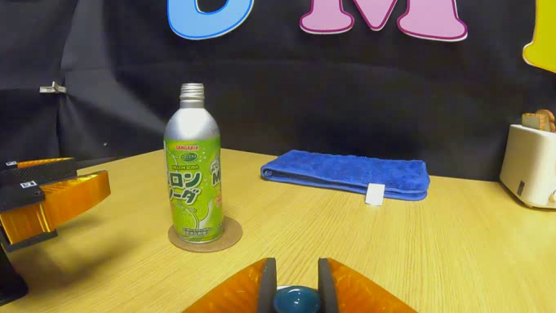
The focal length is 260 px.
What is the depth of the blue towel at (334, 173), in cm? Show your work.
True size ≈ 30.8 cm
Opposite edges: (261, 167), (429, 181)
Size in pixels = √((429 - 261)² + (181 - 167)²) = 169 px
Distance from the camera = focal length × true size / size in pixels = 260 × 30.8 / 169 = 47.4 cm
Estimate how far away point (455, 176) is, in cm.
50.1
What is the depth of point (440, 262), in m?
0.207
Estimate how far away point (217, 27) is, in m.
0.543
